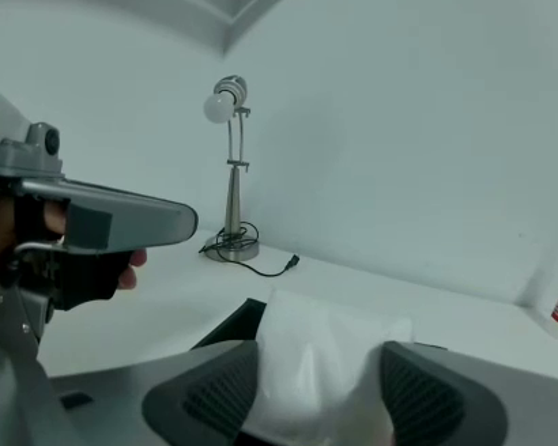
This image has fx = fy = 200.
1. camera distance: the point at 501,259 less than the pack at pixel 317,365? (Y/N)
N
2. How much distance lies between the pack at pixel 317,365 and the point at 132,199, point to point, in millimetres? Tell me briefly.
About 123 mm, straight-line.
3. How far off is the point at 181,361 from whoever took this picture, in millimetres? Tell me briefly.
Estimated at 63 mm.
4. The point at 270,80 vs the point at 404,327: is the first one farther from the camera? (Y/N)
Y
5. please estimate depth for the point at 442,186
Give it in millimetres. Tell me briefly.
That's 377 mm.
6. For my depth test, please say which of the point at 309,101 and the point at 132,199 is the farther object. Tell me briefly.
The farther one is the point at 309,101.
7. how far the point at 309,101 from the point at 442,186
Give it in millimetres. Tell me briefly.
About 419 mm, straight-line.
